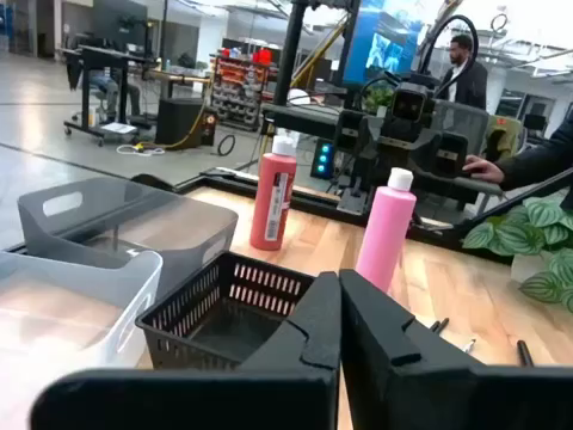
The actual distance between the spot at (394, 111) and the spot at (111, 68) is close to 444 cm.
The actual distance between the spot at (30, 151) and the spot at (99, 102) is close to 119 cm.
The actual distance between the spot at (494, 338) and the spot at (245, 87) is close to 503 cm.
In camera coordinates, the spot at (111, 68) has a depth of 423 cm.
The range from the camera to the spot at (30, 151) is 359 cm.
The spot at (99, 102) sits 451 cm from the camera.
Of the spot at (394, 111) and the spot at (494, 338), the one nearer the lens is the spot at (494, 338).
